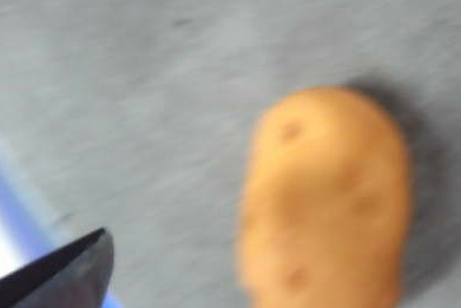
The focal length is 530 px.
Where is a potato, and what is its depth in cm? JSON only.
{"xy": [326, 205], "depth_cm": 16.9}
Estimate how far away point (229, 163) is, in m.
0.230
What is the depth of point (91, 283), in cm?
11.3
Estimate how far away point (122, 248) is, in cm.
24.2
